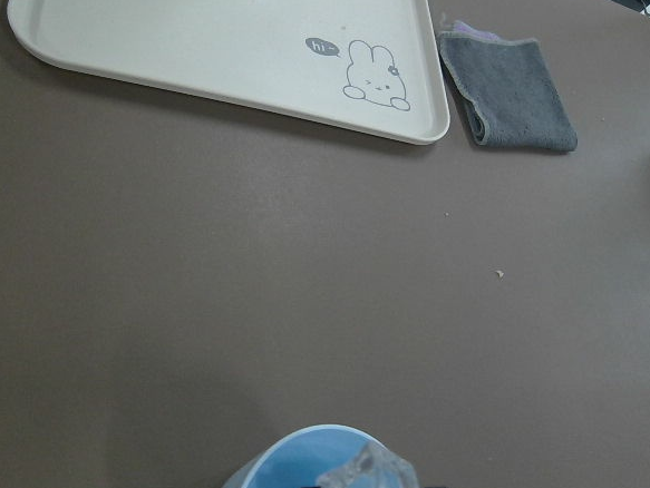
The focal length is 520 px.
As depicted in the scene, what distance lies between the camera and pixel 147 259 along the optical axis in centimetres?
28.3

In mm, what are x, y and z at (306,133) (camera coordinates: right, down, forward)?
(-13, -77, 362)

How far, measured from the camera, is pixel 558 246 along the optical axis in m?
0.42

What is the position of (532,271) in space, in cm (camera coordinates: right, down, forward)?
(16.1, 2.1, 39.9)

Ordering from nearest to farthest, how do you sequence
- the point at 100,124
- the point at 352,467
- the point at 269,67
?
the point at 352,467 < the point at 100,124 < the point at 269,67

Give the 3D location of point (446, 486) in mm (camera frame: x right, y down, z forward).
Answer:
(70, 141, 300)

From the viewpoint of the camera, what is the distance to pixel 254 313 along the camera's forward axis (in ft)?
0.97

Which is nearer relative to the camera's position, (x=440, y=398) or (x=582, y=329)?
(x=440, y=398)

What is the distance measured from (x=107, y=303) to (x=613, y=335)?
37.0 cm

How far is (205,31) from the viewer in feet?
1.18

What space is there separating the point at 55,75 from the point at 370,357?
0.815ft

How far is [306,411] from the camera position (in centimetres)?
28.4

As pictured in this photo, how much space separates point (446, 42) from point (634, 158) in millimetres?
240

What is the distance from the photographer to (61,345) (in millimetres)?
250

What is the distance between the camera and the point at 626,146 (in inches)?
20.79

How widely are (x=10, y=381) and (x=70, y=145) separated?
129 millimetres

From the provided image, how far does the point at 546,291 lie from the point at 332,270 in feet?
0.59

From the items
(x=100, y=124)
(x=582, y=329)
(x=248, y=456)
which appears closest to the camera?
(x=248, y=456)

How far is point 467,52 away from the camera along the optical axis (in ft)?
1.52

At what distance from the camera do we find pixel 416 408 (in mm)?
312

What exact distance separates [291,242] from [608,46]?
50.7cm

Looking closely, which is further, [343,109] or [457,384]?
[343,109]

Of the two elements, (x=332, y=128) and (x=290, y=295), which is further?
(x=332, y=128)
